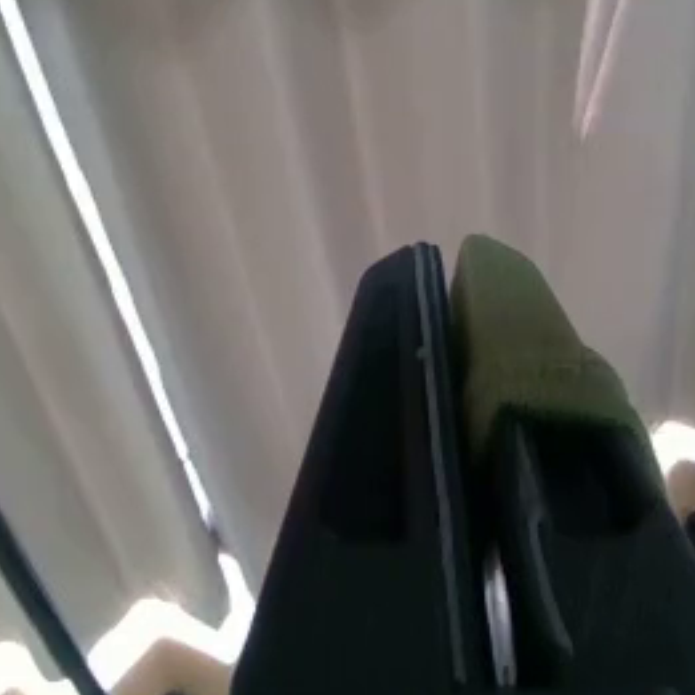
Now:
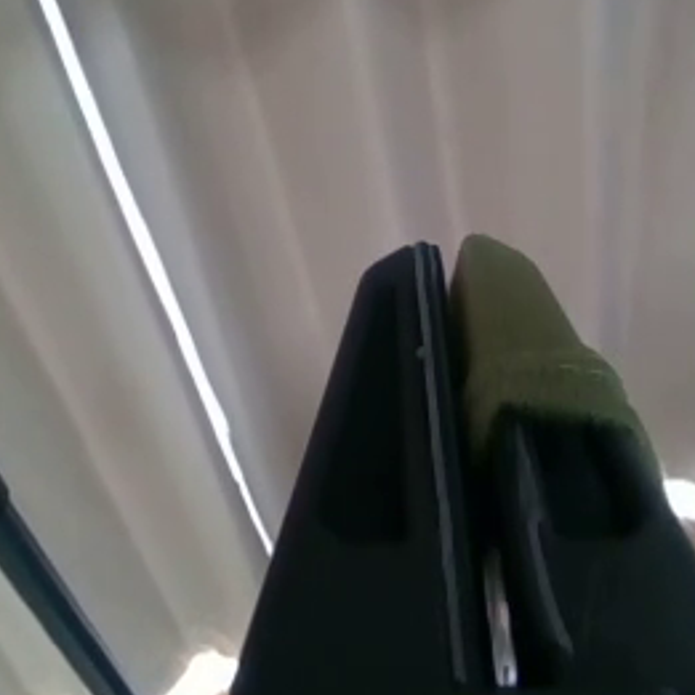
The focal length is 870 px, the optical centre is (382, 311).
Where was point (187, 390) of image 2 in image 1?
[125, 340]
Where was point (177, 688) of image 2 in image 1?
[117, 629]
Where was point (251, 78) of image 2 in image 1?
[182, 62]
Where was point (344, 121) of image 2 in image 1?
[264, 103]
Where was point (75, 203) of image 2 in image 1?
[24, 163]
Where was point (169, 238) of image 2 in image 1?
[107, 199]
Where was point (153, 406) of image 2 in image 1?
[94, 353]
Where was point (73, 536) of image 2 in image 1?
[23, 475]
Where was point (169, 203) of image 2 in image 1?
[106, 168]
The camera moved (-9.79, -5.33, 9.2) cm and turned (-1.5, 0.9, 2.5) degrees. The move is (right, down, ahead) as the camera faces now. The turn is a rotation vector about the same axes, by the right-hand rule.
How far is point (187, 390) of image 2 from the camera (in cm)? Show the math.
Match in image 1: (125, 340)
Lens distortion: small
Without the rotation = (125, 340) rotated by (1.5, -0.9, -2.5) degrees = (111, 329)
Disparity in x = 111 − 187 = -76 px
Pixels from centre = 111 − 382 = -271 px
Depth = (focal length × move right − pixels from centre × move ahead) / disparity = (870 × (-9.79) − (-271) × 9.2) / (-76) = (-8517.3 − (-2493.2)) / (-76) = -6024.1 / (-76) = 79.3 cm
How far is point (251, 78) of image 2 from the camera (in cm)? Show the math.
Match in image 1: (182, 62)
Lens distortion: small
Without the rotation = (182, 62) rotated by (1.5, -0.9, -2.5) degrees = (155, 46)
Disparity in x = 155 − 251 = -96 px
Pixels from centre = 155 − 382 = -227 px
Depth = (focal length × move right − pixels from centre × move ahead) / disparity = (870 × (-9.79) − (-227) × 9.2) / (-96) = (-8517.3 − (-2088.4)) / (-96) = -6428.9 / (-96) = 67.0 cm
